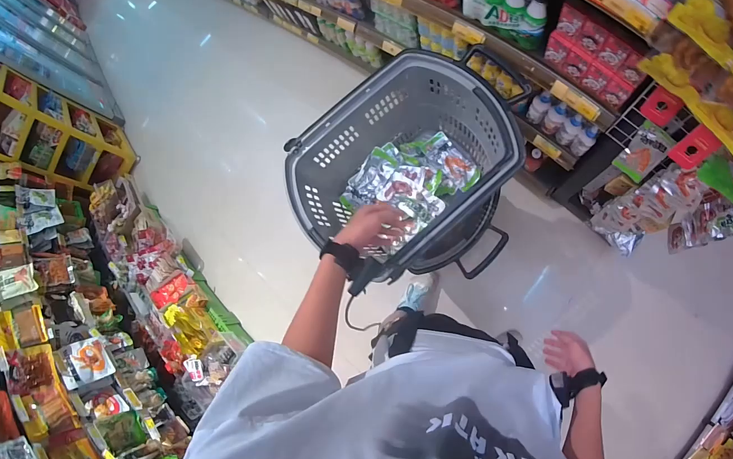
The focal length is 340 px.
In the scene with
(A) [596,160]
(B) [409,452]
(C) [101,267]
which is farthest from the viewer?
(C) [101,267]

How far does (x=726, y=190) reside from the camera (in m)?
0.379

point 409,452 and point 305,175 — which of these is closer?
point 409,452

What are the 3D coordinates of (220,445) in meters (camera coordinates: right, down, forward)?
(-0.104, 0.145, 0.183)

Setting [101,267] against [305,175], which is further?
[101,267]

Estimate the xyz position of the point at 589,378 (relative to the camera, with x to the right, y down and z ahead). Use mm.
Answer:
(364, 261, 448)

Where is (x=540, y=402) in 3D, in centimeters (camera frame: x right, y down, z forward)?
(23.0, 24.4, 38.5)

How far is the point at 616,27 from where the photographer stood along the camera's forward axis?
0.393 metres

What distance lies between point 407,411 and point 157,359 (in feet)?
5.204

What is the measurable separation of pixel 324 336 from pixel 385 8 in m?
0.940

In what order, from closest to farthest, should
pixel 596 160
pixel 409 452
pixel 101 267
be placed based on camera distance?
pixel 409 452 → pixel 596 160 → pixel 101 267

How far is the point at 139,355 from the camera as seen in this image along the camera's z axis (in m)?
1.177

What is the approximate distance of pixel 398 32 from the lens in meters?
0.986

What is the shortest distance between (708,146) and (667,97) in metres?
0.115

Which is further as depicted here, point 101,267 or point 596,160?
point 101,267

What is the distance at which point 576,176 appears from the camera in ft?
3.242

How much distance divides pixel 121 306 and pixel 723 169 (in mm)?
2316

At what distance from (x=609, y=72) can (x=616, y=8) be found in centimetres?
20.6

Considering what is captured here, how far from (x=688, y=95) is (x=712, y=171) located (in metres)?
0.200

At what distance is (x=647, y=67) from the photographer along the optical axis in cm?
34.1

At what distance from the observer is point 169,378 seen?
1.327m

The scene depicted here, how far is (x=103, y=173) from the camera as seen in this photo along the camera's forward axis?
5.905ft

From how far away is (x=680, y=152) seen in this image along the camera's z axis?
409 mm
